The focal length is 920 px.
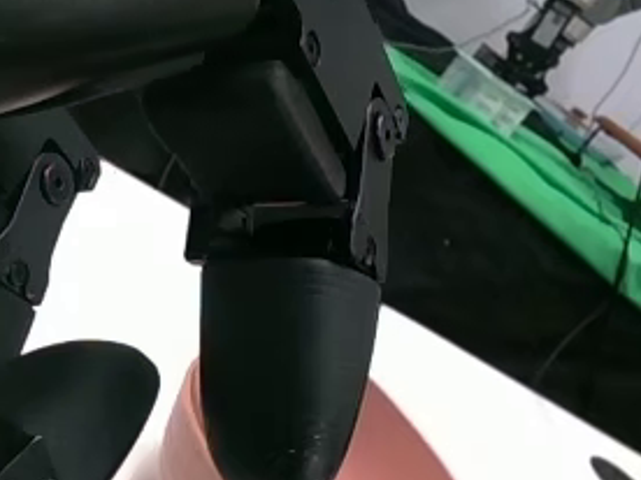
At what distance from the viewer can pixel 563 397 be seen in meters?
1.10

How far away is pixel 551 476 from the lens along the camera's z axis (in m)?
0.59

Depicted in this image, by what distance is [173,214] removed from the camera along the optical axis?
0.58 m

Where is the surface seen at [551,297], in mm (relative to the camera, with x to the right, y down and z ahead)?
(259, 66, 1050)

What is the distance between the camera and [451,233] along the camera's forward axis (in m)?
1.01

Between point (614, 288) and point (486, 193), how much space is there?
193mm

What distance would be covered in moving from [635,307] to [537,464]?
524 millimetres

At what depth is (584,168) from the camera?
4.571 feet

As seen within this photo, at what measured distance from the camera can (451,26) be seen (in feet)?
6.85

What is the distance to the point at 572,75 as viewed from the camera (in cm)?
210.2

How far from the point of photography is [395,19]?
1338 mm

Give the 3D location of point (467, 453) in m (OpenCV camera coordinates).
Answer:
(0.086, 0.125, 0.539)

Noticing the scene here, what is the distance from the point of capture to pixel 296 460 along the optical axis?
0.13 metres

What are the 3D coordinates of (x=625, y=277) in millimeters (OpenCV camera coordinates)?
(342, 42, 1049)
